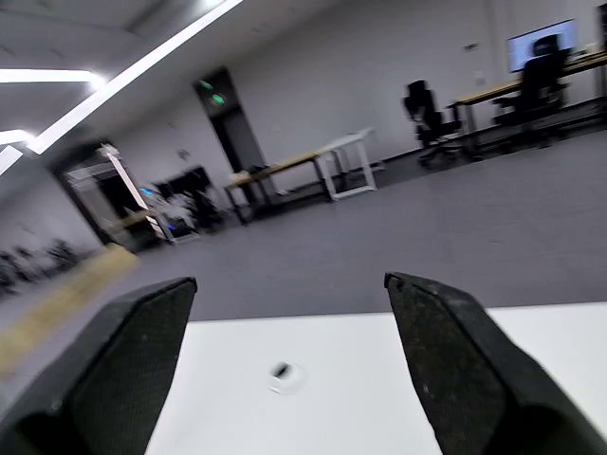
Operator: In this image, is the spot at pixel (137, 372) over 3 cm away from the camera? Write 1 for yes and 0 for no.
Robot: 1
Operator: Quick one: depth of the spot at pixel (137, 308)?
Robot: 6.9 cm.
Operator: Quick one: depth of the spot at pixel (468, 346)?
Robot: 6.0 cm.
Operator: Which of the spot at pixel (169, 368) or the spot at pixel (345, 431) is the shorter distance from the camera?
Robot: The spot at pixel (169, 368).
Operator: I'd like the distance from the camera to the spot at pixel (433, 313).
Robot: 7.1 cm.
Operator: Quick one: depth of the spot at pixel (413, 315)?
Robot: 8.3 cm.
